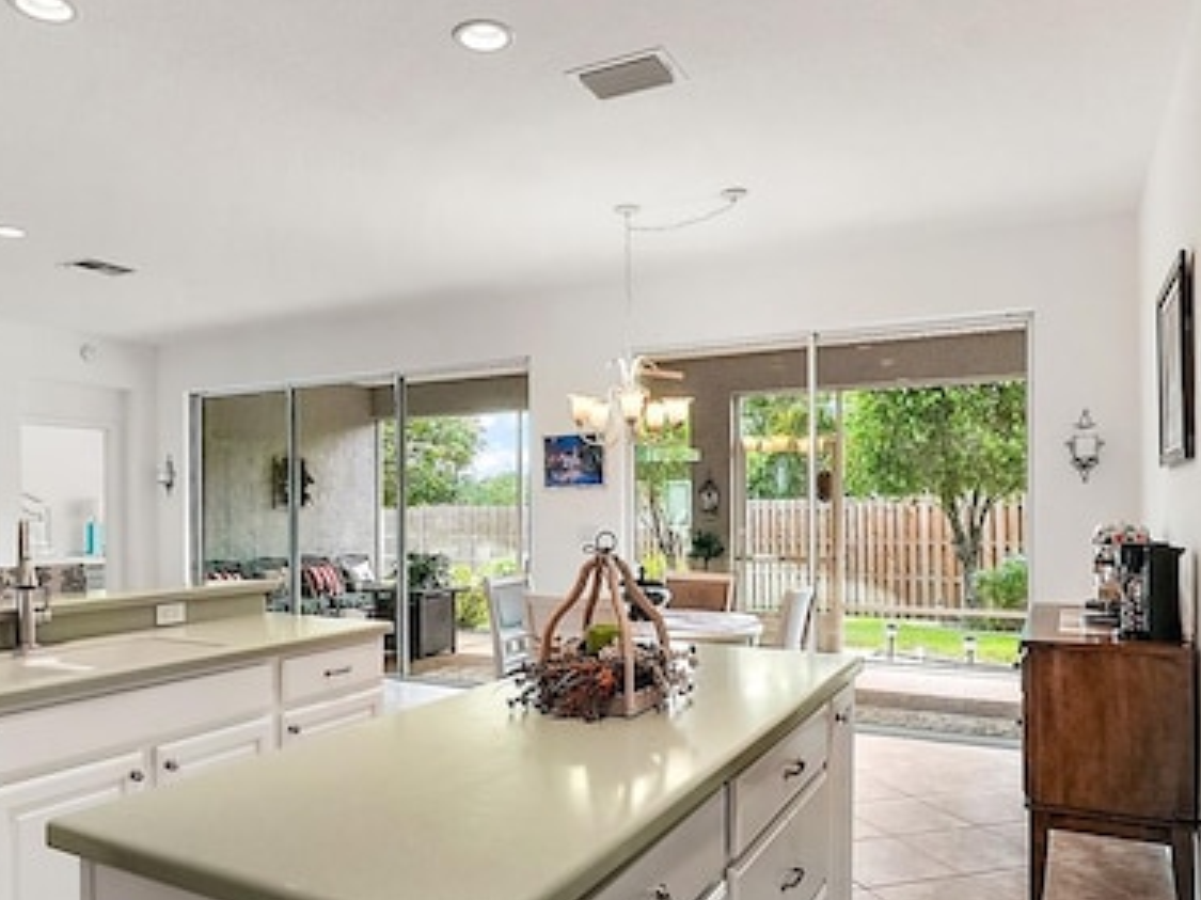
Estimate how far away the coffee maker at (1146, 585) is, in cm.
292.2
